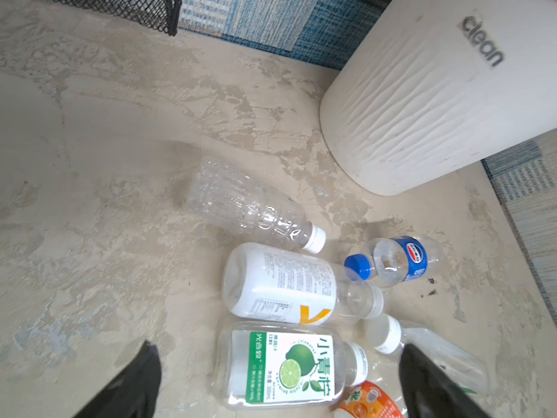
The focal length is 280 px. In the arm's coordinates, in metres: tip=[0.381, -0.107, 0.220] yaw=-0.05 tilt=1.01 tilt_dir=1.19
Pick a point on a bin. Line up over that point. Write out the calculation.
Bin: at (456, 101)
Spot straight below the gripper: (184, 350)
Offset right in the picture ~ 0.217 m
Offset up in the picture ~ 0.223 m
Picture right, in the arm's axes = (cos(yaw), sin(yaw)) = (cos(-0.05), sin(-0.05)) = (0.999, -0.050)
Picture up, in the arm's axes = (-sin(yaw), cos(yaw)) = (0.050, 0.999)
Move = offset right * picture right + offset up * picture up = 0.217 * (0.999, -0.050) + 0.223 * (0.050, 0.999) = (0.228, 0.212) m
New position = tip + move = (0.381, -0.107) + (0.228, 0.212) = (0.609, 0.105) m
Length of the move = sqrt(0.228**2 + 0.212**2) = 0.311 m
Lined up already (within 0.02 m)? 0.311 >= 0.02, so no
